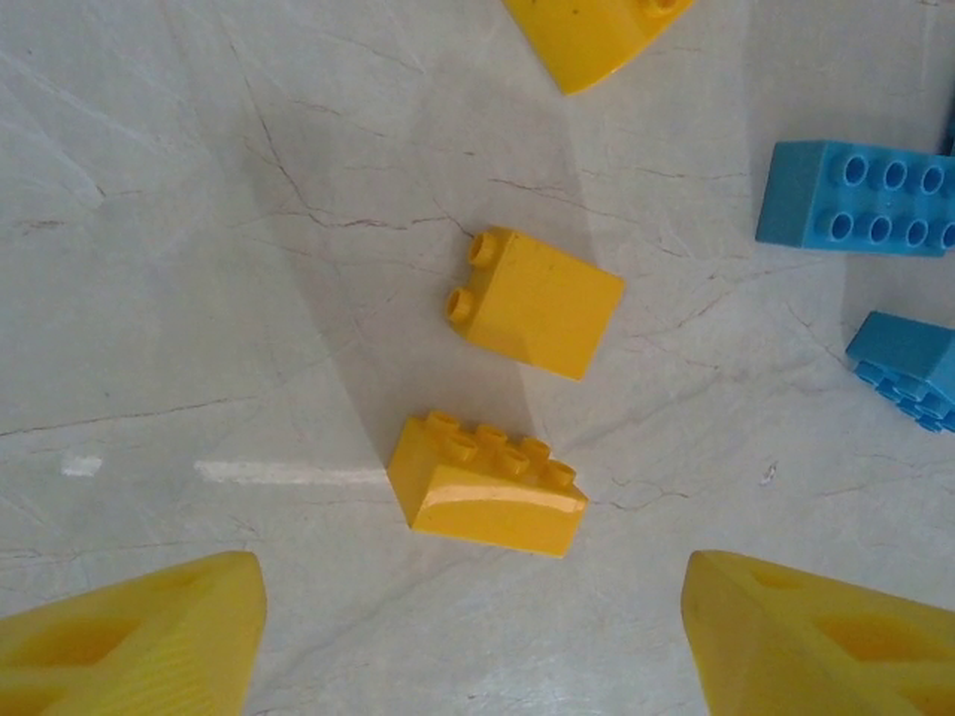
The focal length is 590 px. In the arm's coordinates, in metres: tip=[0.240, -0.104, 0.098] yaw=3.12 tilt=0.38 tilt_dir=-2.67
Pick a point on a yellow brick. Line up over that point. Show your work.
Yellow brick: pixel (582, 38)
Where the gripper would land: (373, 408)
Offset right in the image ≈ 0.052 m
Offset up in the image ≈ 0.096 m
Image right, in the arm's axes = (cos(yaw), sin(yaw)) = (cos(3.12), sin(3.12)) = (-1.000, 0.022)
Image up, in the arm's axes = (-sin(yaw), cos(yaw)) = (-0.022, -1.000)
Move = offset right × image right + offset up × image up = 0.052 × (-1.000, 0.022) + 0.096 × (-0.022, -1.000) = (-0.054, -0.095) m
Goal = tip + move = (0.240, -0.104) + (-0.054, -0.095) = (0.186, -0.199) m
Distance to move = √((-0.054)² + (-0.095)²) = 0.109 m
Lined up before the move (within 0.02 m)? 0.109 ≥ 0.02, so no
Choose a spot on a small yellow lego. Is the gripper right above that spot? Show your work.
Small yellow lego: pixel (475, 485)
Where the gripper would land: (373, 408)
Offset right in the image ≈ 0.018 m
Offset up in the image ≈ -0.012 m
Image right, in the arm's axes = (cos(yaw), sin(yaw)) = (cos(3.12), sin(3.12)) = (-1.000, 0.022)
Image up, in the arm's axes = (-sin(yaw), cos(yaw)) = (-0.022, -1.000)
Move = offset right × image right + offset up × image up = 0.018 × (-1.000, 0.022) + (-0.012) × (-0.022, -1.000) = (-0.018, 0.012) m
Goal = tip + move = (0.240, -0.104) + (-0.018, 0.012) = (0.222, -0.092) m
Distance to move = √((-0.018)² + 0.012²) = 0.022 m
Lined up (within 0.02 m)? 0.022 ≥ 0.02, so no
